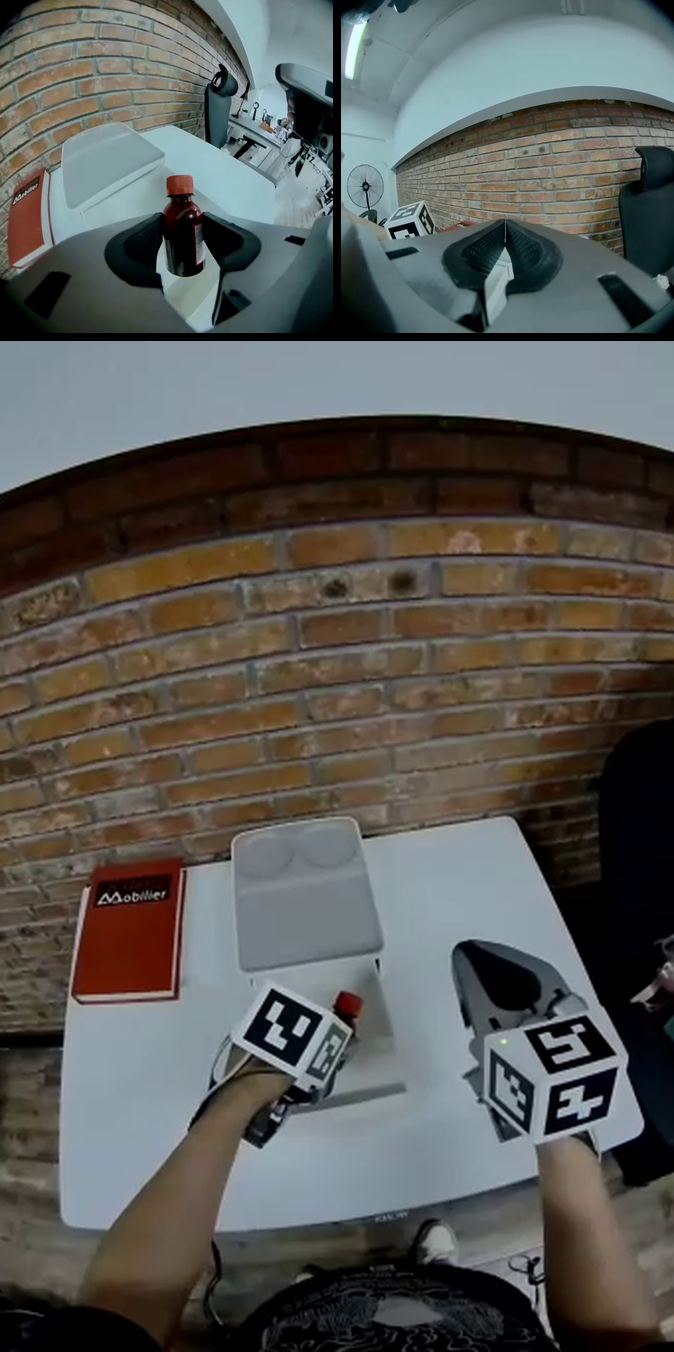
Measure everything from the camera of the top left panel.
| the orange cap at 180,185 longest dimension (centimetres) | 3 |
| the orange cap at 180,185 grasp width (centimetres) | 2 |
| camera-to-orange cap at 180,185 distance (centimetres) | 10 |
| farther from viewpoint the pale grey rectangular box at 108,162 vs the white bench at 232,177 | white bench |
